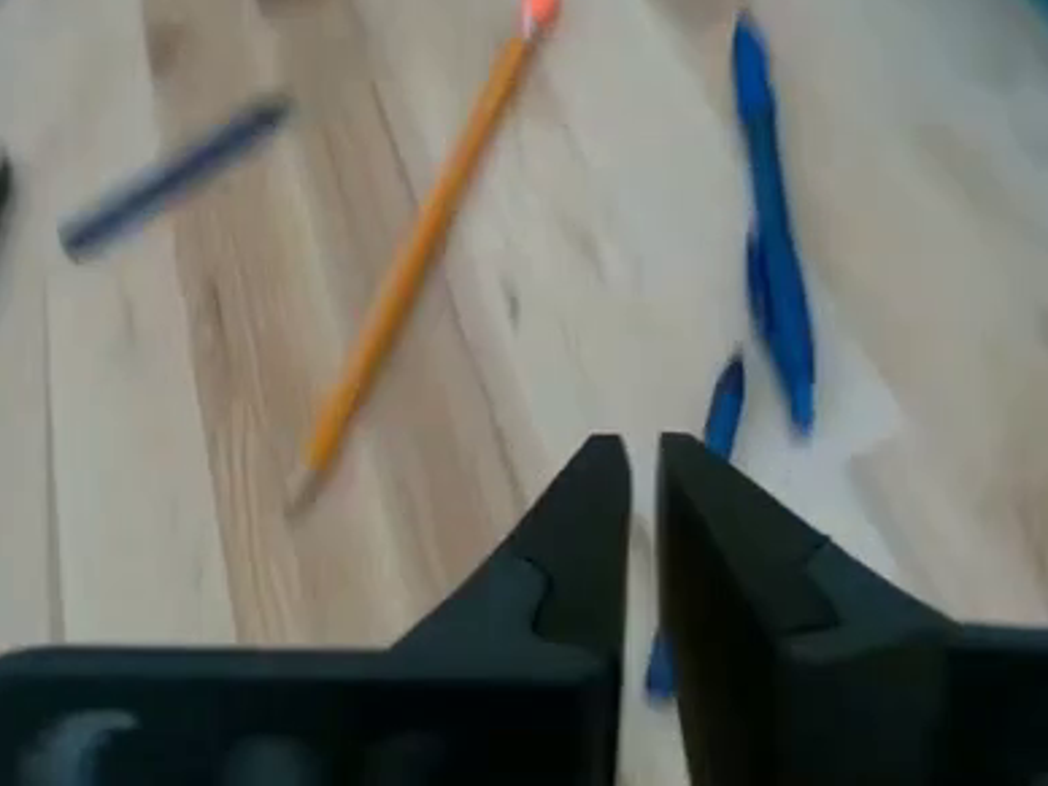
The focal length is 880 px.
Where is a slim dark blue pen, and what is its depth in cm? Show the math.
Pixel: (139, 198)
Edge pixels: (65, 246), (288, 103)
Apparent size = √((288 - 65)² + (246 - 103)²) = 265 px
Physical size ≈ 8.6 cm
Depth = focal length × physical size / apparent size = 880 × 8.6 / 265 = 28.6 cm
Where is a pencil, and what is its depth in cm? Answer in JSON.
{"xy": [541, 1], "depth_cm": 29.5}
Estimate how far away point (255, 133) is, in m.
0.30
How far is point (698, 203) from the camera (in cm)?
25.4
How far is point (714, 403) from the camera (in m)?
0.22
